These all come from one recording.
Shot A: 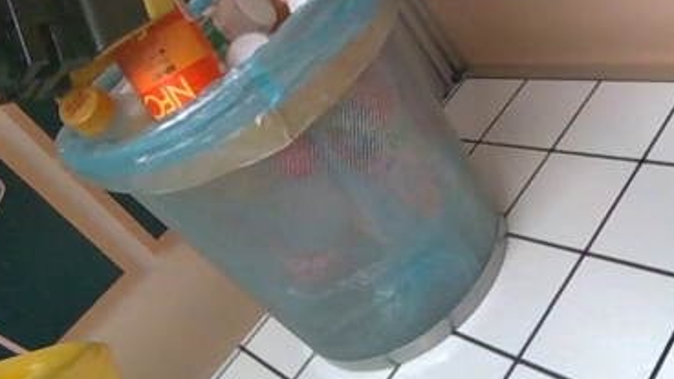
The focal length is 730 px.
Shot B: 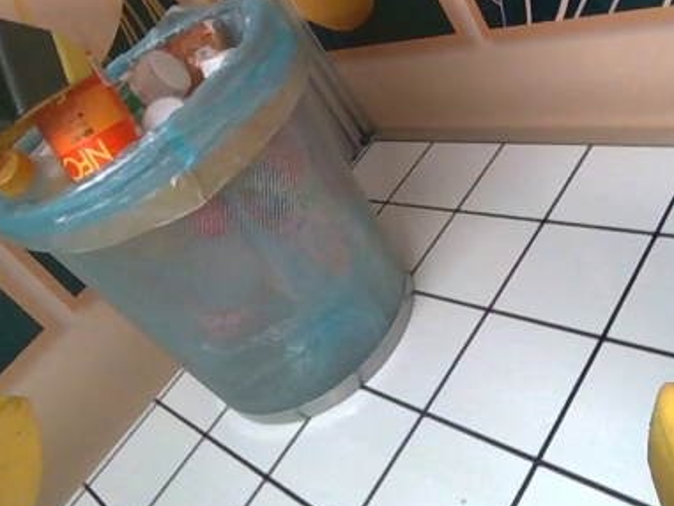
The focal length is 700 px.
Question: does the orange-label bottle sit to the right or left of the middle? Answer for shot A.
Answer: left

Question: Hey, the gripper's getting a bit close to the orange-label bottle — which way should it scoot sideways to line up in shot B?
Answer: left

